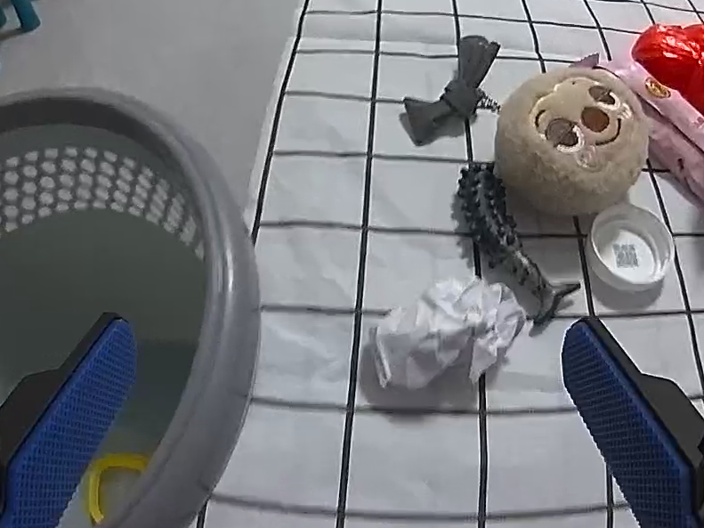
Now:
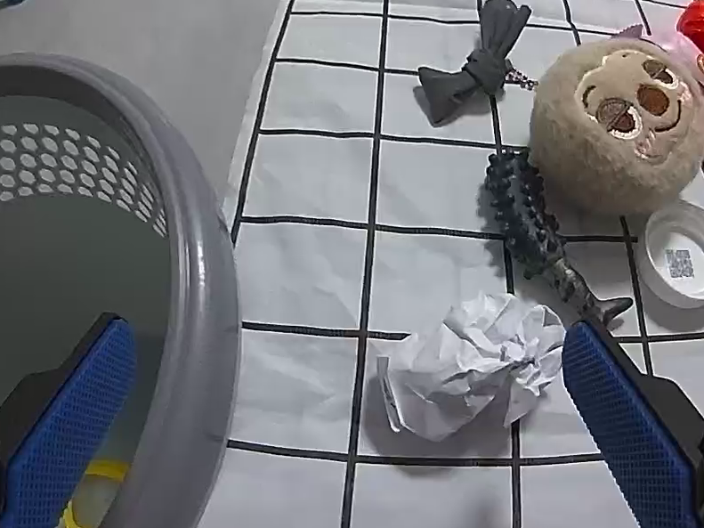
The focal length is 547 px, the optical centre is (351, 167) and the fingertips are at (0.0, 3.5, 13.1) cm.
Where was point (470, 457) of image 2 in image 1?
[444, 407]
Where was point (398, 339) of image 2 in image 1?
[386, 314]
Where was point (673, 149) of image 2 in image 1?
[611, 159]
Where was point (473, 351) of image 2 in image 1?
[442, 317]
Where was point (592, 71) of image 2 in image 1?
[544, 97]
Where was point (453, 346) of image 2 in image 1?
[426, 314]
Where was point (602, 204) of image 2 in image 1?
[553, 206]
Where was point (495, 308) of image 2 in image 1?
[461, 287]
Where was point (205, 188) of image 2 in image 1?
[230, 198]
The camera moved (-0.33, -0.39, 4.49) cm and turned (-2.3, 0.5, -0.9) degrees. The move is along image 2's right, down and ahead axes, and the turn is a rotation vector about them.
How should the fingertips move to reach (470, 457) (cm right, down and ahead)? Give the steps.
Same point in image 1: (444, 407)
Lens distortion: too large to triangulate
Estimated depth ≈ 13.7 cm
Right of the camera ≈ 3.4 cm
Down from the camera ≈ 8.2 cm
From the fingertips = (right, down, depth) - fingertips = (3.4, 8.2, 13.7) - (0.0, 3.5, 13.1) = (3.4, 4.7, 0.6) cm
Between the fingers? no
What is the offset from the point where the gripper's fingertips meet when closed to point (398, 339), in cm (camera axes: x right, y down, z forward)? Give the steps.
Same point in image 1: (386, 314)
Lens distortion: small
Corrected for the turn = (386, 314) rotated by (2.3, -0.5, 0.9) degrees = (379, 291)
Shift in y = 291 - 339 = -48 px
Pixels from centre = 291 - 167 = 124 px
Depth = (focal length · move down - pixels from centre · move ahead) / shift = (547 · (-0.39) - 124 · 4.49) / (-48) = (-213.33 - 556.76) / (-48) = -770.09 / (-48) = 16.0 cm
Right of the camera ≈ 1.4 cm
Down from the camera ≈ 5.2 cm
From the fingertips = (right, down, depth) - fingertips = (1.4, 5.2, 16.0) - (0.0, 3.5, 13.1) = (1.4, 1.7, 2.9) cm
Between the fingers? no
